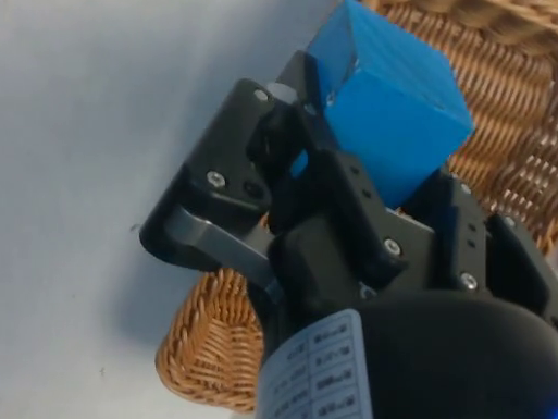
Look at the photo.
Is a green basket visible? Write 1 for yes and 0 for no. 0
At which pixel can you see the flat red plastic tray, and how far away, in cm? Can't see any flat red plastic tray.
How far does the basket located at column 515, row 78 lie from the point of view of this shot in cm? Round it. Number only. 39
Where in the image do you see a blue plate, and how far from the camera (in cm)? Blue plate not visible.
